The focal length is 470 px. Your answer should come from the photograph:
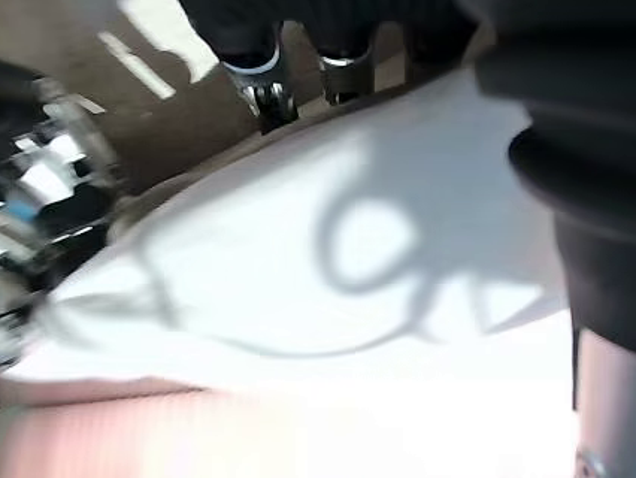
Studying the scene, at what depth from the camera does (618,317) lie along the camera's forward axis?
0.264 feet

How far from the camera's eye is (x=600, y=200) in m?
0.068

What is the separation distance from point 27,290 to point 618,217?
0.699ft

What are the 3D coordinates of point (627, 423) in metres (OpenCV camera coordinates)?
(0.080, 0.047, 0.110)

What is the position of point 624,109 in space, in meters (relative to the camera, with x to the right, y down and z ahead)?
(0.040, -0.017, 0.059)

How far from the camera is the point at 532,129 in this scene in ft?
0.255

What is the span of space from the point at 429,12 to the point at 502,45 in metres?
0.041

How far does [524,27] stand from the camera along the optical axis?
0.231 ft

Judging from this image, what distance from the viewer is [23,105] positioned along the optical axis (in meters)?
0.182

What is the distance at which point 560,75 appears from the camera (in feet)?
0.205

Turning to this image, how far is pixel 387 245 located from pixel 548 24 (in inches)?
3.77

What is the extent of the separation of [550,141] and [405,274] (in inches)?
3.50

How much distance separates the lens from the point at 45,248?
8.21 inches

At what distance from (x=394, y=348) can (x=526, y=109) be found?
0.121 m

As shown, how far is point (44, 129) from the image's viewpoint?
0.603 ft

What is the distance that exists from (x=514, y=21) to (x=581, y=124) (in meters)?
0.020

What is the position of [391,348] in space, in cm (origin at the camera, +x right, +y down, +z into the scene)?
(2.9, 4.3, 17.6)

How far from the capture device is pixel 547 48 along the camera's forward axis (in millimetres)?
63
